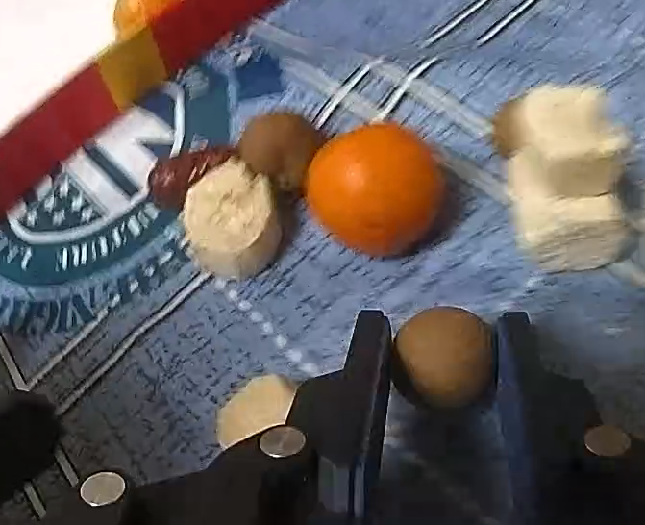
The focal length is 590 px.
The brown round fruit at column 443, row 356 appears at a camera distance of 111 millimeters.
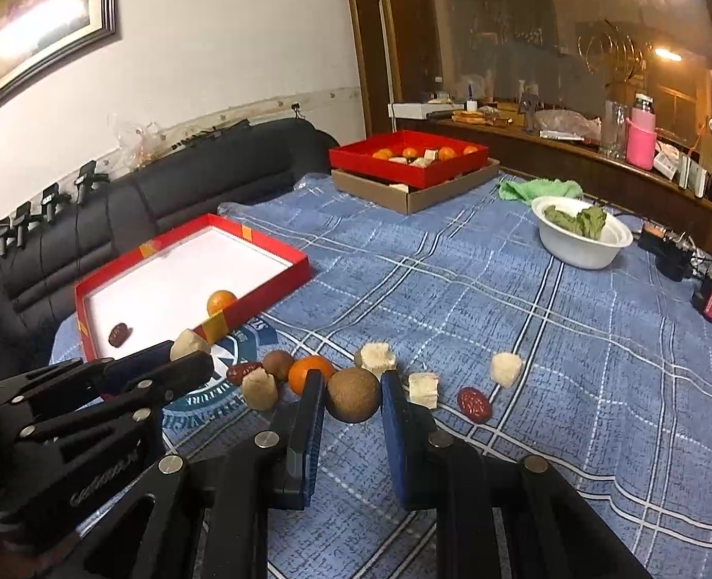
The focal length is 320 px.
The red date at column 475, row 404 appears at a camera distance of 188 millimeters.
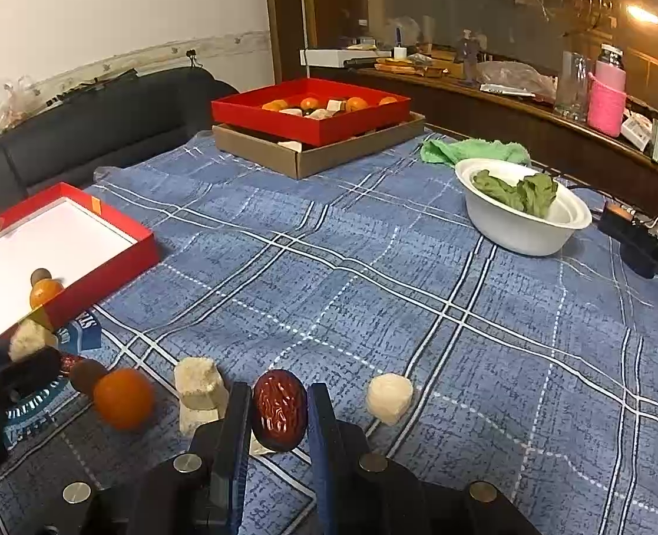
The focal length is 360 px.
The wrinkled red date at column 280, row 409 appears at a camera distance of 105 millimeters.
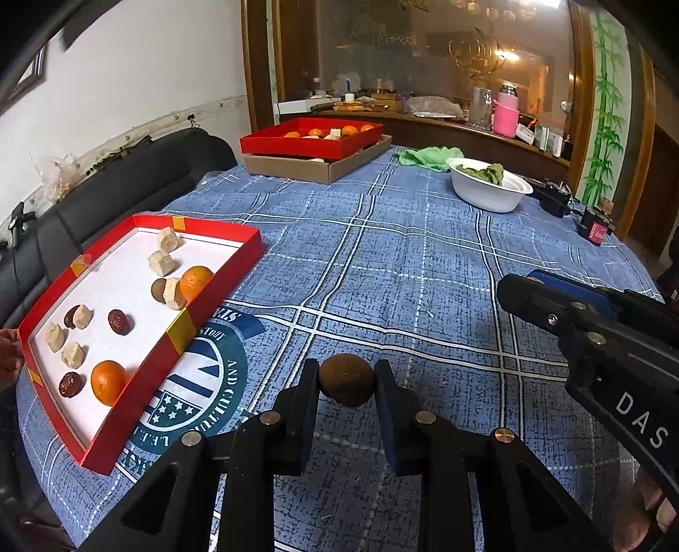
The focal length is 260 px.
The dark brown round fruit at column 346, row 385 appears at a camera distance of 105 millimeters.
